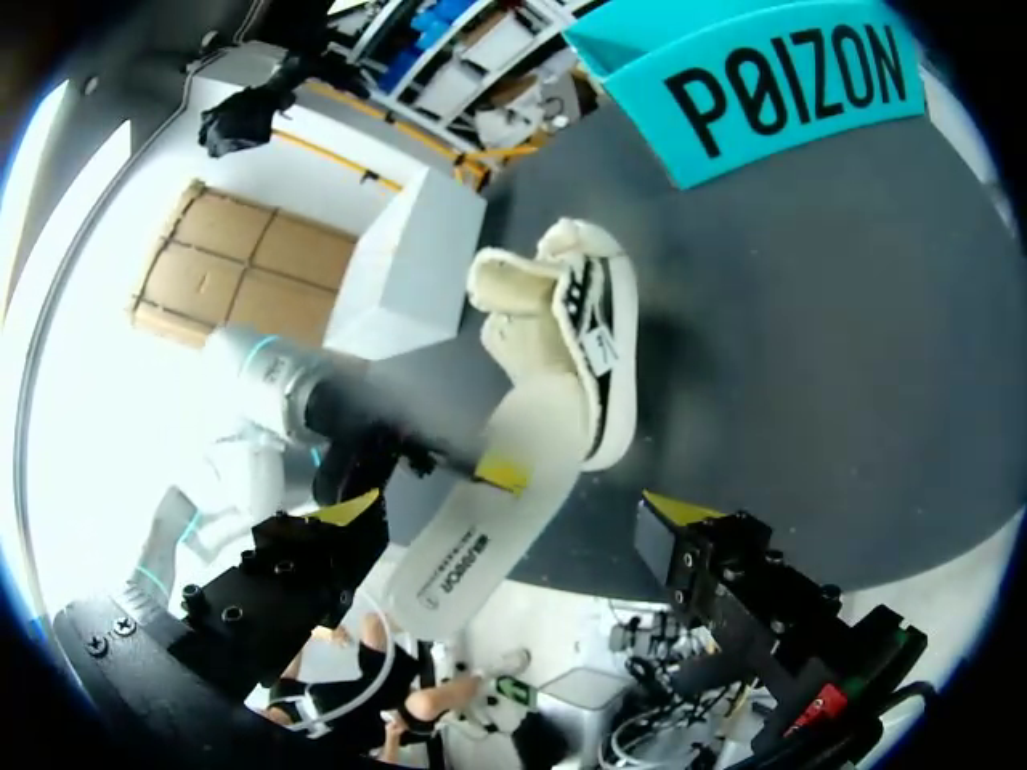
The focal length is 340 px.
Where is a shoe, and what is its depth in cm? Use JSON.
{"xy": [562, 308], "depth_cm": 24.1}
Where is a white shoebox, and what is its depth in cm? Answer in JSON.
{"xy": [401, 295], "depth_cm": 47.6}
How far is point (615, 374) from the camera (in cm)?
26.9
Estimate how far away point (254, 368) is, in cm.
25.2
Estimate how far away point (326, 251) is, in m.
1.46
